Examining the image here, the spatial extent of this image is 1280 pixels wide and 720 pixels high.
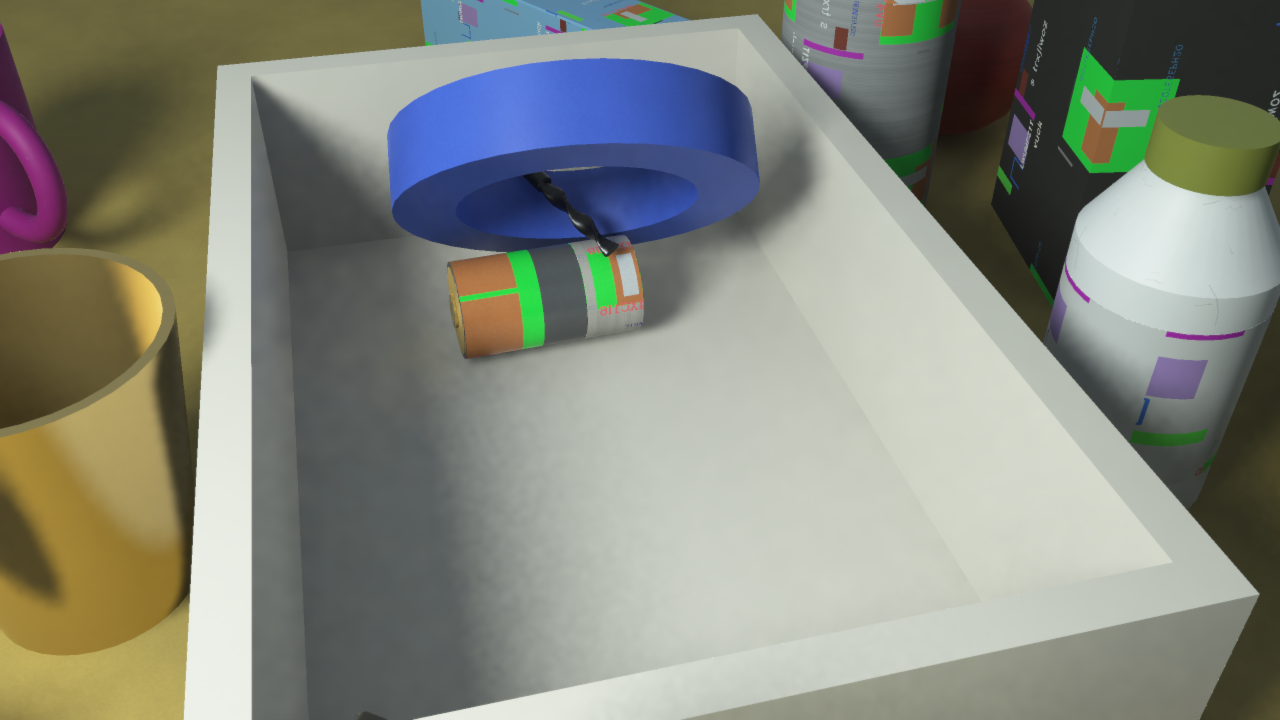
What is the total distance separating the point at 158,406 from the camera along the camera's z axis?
0.930 feet

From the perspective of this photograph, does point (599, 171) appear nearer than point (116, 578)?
No

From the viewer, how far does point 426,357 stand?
407mm

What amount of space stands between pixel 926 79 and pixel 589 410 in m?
0.17

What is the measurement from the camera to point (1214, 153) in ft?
0.96

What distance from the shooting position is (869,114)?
0.43 meters

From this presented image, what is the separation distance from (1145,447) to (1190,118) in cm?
9.1

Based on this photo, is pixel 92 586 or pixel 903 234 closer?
pixel 92 586

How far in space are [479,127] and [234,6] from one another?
1.325 feet

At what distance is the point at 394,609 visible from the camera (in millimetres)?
320

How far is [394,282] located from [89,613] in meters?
0.18

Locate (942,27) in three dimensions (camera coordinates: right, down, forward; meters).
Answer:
(0.107, -0.117, 0.422)

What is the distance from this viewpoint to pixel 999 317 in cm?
30.4

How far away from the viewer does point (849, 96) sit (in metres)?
0.43

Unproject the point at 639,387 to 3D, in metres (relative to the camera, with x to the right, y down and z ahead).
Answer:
(0.000, 0.009, 0.395)

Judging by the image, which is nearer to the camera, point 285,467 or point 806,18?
point 285,467

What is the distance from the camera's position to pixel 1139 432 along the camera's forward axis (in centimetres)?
33.1

